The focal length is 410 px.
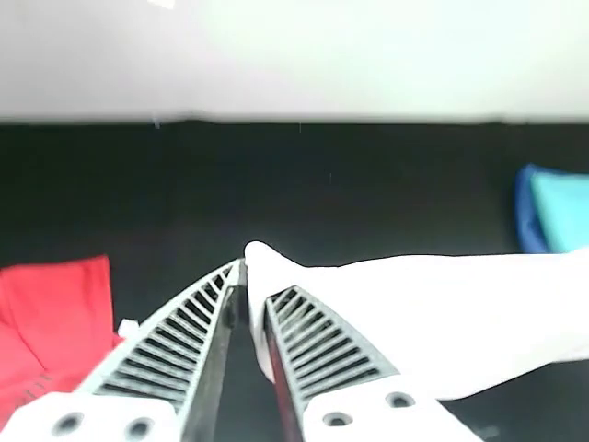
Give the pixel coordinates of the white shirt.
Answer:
(443, 313)

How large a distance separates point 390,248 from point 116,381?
18.34 inches

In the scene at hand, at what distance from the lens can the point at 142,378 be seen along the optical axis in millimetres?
86

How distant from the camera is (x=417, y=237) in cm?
53.1

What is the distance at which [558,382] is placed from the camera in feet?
1.311

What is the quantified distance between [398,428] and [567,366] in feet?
1.428

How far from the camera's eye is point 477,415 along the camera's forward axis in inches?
15.18

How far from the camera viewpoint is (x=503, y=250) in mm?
511

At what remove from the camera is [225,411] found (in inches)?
16.20

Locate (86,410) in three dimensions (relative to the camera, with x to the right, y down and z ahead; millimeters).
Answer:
(-36, 33, 72)

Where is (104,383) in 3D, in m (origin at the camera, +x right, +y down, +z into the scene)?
(-0.037, 0.033, 0.082)

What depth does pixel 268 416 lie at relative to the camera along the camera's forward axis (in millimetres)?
405

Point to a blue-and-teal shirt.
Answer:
(551,207)

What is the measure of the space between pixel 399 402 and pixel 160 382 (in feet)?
0.155

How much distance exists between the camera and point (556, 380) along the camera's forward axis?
40.1cm
